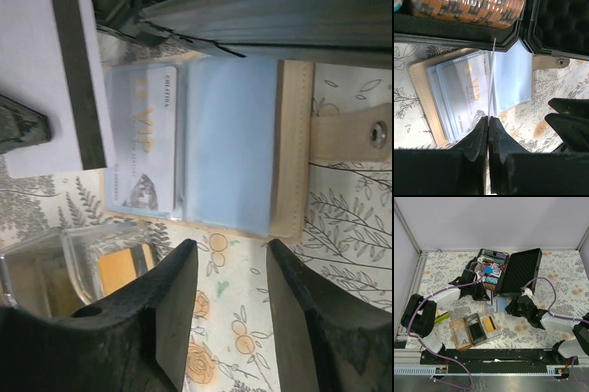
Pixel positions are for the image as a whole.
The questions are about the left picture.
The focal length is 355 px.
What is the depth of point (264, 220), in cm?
17.7
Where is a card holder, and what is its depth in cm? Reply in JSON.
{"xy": [230, 147], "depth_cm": 18.8}
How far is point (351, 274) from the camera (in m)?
0.168
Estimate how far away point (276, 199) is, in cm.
17.6
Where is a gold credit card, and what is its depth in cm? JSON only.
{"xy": [115, 270], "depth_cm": 25.5}
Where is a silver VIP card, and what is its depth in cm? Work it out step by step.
Position in the image: (140, 139)
Edge pixels: (143, 213), (145, 64)
Span in pixels = √((145 − 143)² + (213 − 64)²) = 149 px
Physical span ≈ 9.2 cm
Distance = focal length × physical span / span in pixels = 355 × 9.2 / 149 = 21.9 cm
